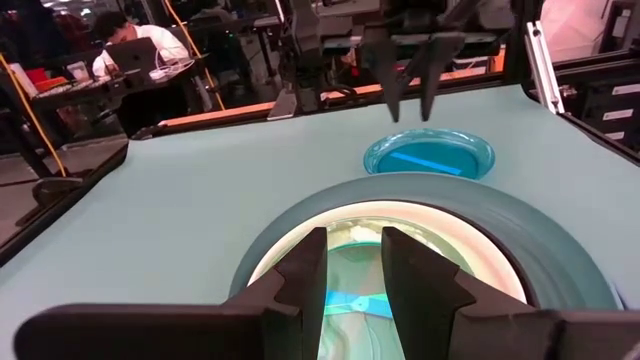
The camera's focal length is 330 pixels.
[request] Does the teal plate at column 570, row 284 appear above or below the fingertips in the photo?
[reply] In the photo, the teal plate at column 570, row 284 is below the fingertips.
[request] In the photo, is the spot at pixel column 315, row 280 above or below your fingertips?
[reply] In the photo, the spot at pixel column 315, row 280 is below the fingertips.
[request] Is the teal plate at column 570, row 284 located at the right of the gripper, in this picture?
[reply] Yes.
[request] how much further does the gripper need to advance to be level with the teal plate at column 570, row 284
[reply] The teal plate at column 570, row 284 is 0.085 m ahead.
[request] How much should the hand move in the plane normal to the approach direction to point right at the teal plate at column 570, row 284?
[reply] You'd move 0.158 m to the right and 0.084 m down.
